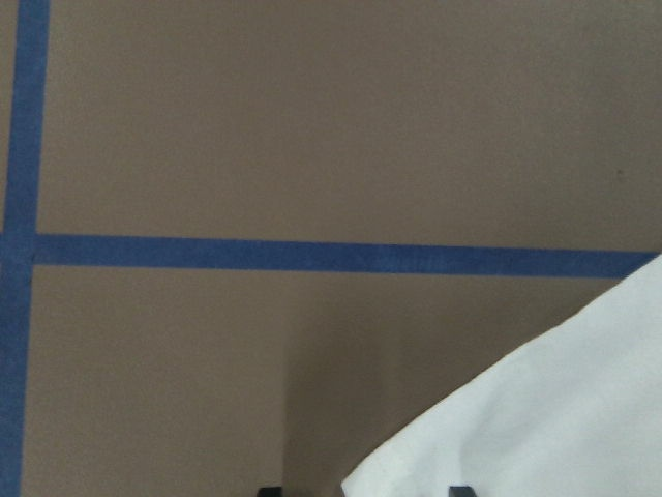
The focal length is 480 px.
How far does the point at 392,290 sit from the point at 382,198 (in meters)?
0.032

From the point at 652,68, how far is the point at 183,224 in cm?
18.0

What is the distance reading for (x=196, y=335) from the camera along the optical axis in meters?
0.157

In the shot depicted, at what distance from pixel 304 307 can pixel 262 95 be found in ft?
0.240

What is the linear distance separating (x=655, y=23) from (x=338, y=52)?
0.122 metres

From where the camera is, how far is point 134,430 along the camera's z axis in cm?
15.3

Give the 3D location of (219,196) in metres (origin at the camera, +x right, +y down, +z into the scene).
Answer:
(-0.037, -0.018, 0.160)

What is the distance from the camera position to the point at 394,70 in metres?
0.169

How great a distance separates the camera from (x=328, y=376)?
160 millimetres

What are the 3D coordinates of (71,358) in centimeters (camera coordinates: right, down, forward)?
(-8.3, 3.4, 15.3)

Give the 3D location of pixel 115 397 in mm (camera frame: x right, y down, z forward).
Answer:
(-69, 46, 153)

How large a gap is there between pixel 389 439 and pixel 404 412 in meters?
0.010

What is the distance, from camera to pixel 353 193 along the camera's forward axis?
16.5 centimetres

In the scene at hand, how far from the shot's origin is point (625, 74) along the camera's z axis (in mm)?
178

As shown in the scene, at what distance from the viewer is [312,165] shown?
16.4 cm

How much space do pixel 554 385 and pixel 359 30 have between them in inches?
5.55

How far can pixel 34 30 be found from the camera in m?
0.158

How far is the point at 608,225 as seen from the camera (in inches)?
6.84
